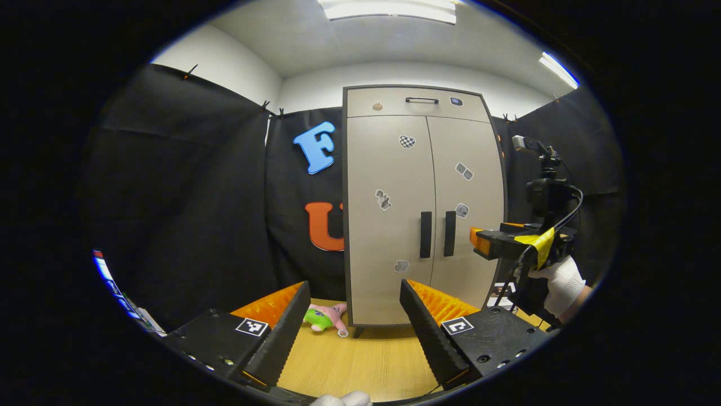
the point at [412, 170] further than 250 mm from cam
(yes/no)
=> yes
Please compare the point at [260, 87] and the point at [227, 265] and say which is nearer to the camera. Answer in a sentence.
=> The point at [227, 265] is nearer the lens.
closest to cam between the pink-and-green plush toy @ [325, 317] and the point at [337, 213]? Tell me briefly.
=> The pink-and-green plush toy @ [325, 317], I think.
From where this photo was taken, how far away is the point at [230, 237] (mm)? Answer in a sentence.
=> I'd estimate 690 mm.
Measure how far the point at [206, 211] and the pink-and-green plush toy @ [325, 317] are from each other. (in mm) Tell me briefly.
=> Around 737 mm.
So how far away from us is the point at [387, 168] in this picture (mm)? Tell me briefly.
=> Roughly 485 mm.
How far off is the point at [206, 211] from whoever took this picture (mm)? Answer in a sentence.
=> The camera is 582 mm from the point at [206, 211].
